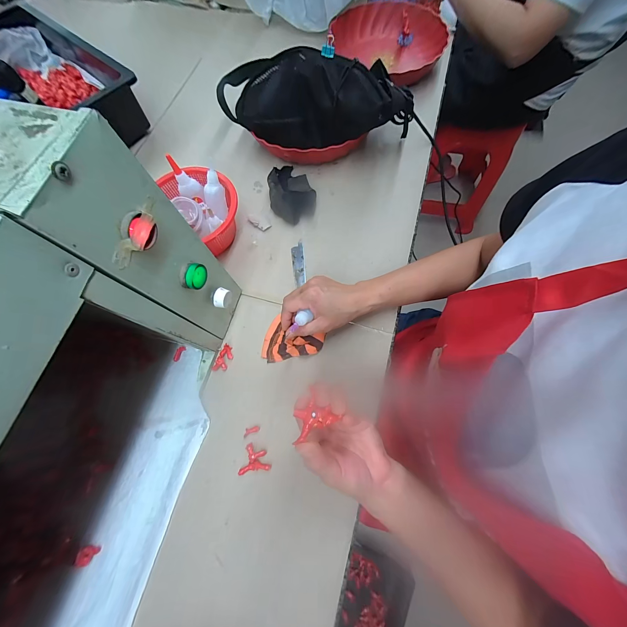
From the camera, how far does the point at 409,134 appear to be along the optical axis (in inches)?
20.09

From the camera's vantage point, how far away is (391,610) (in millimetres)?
831

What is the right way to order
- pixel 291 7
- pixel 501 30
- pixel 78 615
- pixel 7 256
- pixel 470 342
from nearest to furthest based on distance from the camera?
pixel 7 256
pixel 470 342
pixel 78 615
pixel 501 30
pixel 291 7

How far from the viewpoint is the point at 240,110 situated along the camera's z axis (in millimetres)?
454

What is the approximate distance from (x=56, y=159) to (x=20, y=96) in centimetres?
25.4

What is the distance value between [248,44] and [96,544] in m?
1.055

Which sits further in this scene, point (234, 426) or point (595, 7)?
point (595, 7)

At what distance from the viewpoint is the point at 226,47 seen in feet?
2.371

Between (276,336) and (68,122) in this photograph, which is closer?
(68,122)

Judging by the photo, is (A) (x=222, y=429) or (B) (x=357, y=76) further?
(B) (x=357, y=76)

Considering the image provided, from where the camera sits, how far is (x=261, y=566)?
1.037 feet

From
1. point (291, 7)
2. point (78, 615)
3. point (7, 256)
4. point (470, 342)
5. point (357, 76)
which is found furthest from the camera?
point (291, 7)

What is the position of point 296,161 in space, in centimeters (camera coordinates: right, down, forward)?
(-3.1, -28.0, 48.7)

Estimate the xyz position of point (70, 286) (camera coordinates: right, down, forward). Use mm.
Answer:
(-159, -18, 173)

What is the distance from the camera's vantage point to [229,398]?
0.380m

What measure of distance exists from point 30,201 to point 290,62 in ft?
1.426

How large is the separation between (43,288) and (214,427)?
0.270m

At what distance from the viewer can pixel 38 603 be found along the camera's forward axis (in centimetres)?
28.8

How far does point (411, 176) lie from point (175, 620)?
2.362 feet

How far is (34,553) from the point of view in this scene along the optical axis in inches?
11.69

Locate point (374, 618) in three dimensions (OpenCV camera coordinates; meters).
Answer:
(0.186, 0.938, 0.814)

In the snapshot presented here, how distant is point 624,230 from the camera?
168mm

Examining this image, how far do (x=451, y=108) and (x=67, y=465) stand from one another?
1.132 metres
